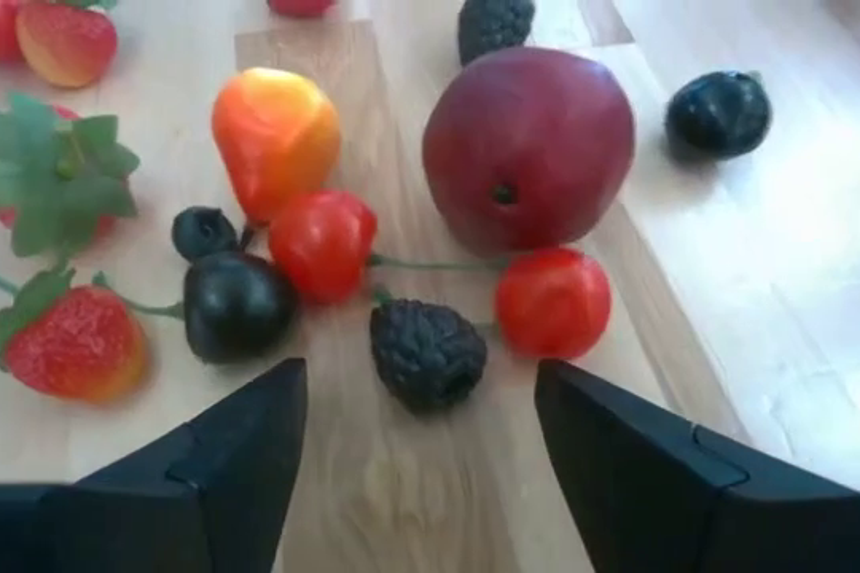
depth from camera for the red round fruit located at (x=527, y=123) 10.6 cm
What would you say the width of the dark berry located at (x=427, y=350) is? 2.5 cm
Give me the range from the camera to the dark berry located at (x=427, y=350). 10.6 cm
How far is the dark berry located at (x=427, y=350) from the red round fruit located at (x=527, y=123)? 5.1 cm
